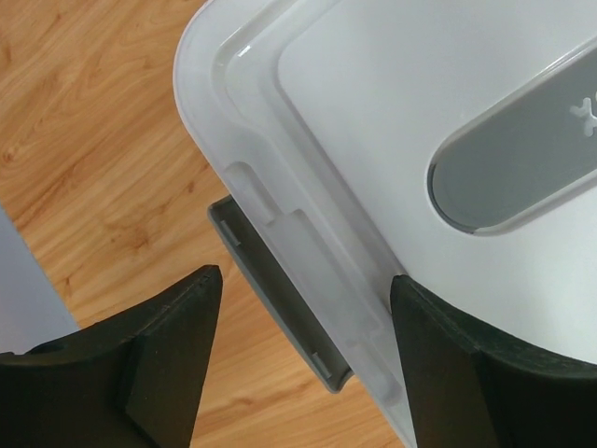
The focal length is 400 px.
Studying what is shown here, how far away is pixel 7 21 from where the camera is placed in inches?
13.30

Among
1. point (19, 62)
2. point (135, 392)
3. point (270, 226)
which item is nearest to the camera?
point (135, 392)

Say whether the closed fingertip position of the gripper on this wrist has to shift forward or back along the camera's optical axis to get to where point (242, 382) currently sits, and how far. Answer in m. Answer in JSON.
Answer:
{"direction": "forward", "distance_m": 0.199}

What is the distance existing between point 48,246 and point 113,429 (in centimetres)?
36.0

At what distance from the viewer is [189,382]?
114mm

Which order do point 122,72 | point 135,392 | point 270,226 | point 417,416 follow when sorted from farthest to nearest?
point 122,72 → point 270,226 → point 417,416 → point 135,392

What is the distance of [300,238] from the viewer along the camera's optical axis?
0.136 meters

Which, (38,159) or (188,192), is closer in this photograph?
(188,192)

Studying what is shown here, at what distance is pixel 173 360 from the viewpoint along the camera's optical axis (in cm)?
9.9

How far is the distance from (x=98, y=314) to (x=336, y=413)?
232 millimetres

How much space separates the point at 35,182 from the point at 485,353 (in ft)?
1.307

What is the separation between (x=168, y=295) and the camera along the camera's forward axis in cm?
11.2

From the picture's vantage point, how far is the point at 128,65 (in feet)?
1.047

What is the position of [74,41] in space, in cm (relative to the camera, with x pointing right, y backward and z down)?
(-18.1, -32.6, -14.7)

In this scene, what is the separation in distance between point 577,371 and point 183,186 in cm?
30.2

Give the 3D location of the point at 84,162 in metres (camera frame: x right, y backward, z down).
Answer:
(-0.182, -0.345, -0.052)

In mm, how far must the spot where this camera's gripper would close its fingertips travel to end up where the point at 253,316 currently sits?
197

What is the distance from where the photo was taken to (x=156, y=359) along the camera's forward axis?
88 millimetres

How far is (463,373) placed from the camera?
7.8 centimetres

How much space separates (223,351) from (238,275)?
0.071 meters

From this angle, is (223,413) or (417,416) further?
(223,413)

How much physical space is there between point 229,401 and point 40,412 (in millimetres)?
329

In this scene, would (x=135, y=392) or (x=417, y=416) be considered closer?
(x=135, y=392)

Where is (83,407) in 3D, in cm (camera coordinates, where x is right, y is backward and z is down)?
(-3.2, -6.0, 2.8)

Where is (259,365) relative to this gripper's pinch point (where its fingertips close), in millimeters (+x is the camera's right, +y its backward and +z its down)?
(-35, -192, 100)

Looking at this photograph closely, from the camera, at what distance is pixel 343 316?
0.139 meters

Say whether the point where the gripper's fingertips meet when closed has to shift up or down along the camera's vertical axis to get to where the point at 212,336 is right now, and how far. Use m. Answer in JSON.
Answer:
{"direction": "down", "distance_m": 0.018}
